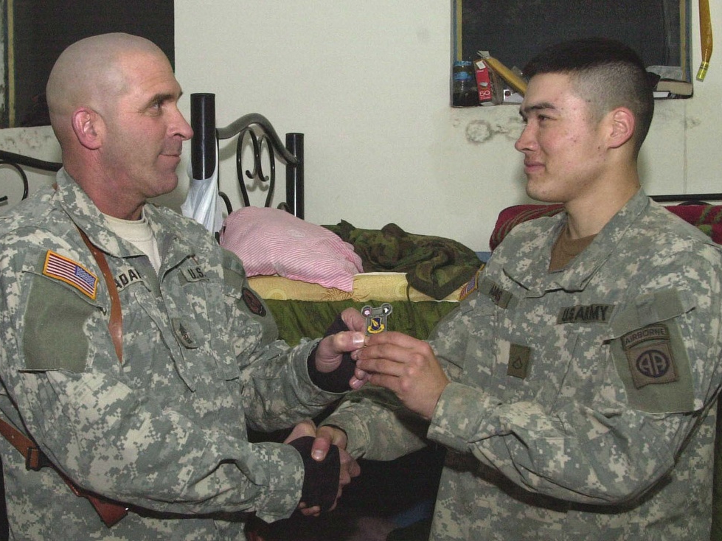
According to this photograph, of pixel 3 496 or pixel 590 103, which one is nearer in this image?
pixel 590 103

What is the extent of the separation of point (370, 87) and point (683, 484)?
2.80m

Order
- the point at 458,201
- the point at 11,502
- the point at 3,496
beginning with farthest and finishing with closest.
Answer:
the point at 458,201, the point at 3,496, the point at 11,502

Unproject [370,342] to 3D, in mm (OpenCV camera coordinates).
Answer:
(21, 159, 1597)

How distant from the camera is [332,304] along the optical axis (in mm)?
2566

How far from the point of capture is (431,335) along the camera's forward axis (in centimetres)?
184

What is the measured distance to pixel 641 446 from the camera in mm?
1224

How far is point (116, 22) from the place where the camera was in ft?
14.3

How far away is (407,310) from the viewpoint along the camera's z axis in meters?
2.52

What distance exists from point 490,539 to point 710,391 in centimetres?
55

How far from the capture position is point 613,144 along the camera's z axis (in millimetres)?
1588

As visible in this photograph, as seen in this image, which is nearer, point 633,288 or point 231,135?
point 633,288

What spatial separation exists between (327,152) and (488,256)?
1.15m

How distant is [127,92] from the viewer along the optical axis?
1.48 metres

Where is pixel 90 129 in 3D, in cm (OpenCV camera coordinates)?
(-55, -29, 148)

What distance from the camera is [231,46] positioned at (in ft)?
13.1

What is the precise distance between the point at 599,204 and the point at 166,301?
0.96 metres

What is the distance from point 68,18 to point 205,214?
2496mm

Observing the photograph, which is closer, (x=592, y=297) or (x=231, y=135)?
(x=592, y=297)

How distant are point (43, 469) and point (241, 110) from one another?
9.73ft

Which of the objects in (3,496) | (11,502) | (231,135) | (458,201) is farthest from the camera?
(458,201)

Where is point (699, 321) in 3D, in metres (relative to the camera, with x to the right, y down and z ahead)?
(0.59, 0.09, 1.27)

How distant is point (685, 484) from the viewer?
4.67ft
